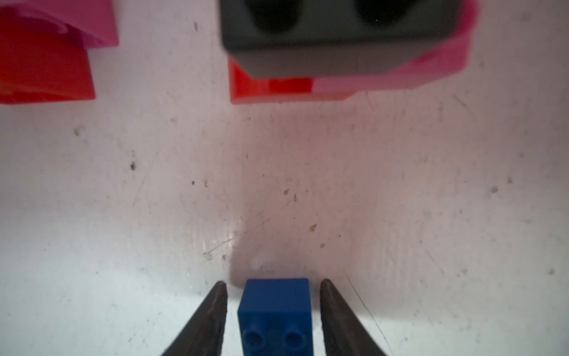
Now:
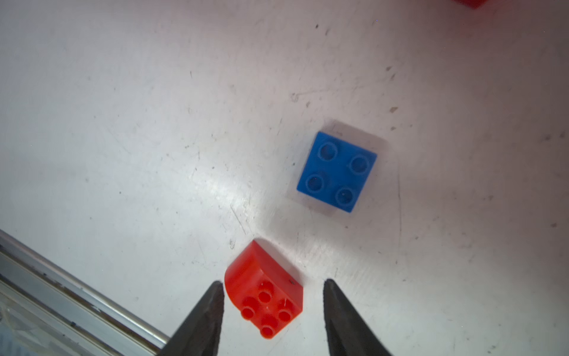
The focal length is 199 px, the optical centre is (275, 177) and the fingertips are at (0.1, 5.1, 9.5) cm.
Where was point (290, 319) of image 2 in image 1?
out of view
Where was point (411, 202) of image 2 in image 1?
[381, 309]
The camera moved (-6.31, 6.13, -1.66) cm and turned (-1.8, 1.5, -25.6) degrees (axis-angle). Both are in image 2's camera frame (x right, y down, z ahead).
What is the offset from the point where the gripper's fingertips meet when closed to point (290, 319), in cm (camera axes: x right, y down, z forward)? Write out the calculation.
In image 1: out of view, so can't triangulate
Estimated depth ≈ 12.2 cm
Right of the camera ≈ 0.9 cm
Down from the camera ≈ 8.1 cm
From the fingertips = (right, down, depth) - fingertips = (0.9, 8.1, 12.2) - (0.1, 5.1, 9.5) = (0.8, 3.0, 2.7) cm
Between the fingers? no
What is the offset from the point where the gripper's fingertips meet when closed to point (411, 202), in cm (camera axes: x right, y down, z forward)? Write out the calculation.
In image 1: (381, 309)
Lens distortion: small
Without the rotation = (381, 309) rotated by (1.8, -1.5, 25.6) degrees = (309, 330)
Shift in y = 330 - 202 = 128 px
Pixels from centre = 330 - 177 = 153 px
Depth = (focal length · move down - pixels from centre · move ahead) / shift = (199 · 6.13 - 153 · (-1.66)) / 128 = (1219.87 - (-253.98)) / 128 = 1473.85 / 128 = 11.5 cm
Right of the camera ≈ 7.9 cm
Down from the camera ≈ 1.3 cm
From the fingertips = (right, down, depth) - fingertips = (7.9, 1.3, 11.5) - (0.1, 5.1, 9.5) = (7.8, -3.8, 2.0) cm
Between the fingers? no
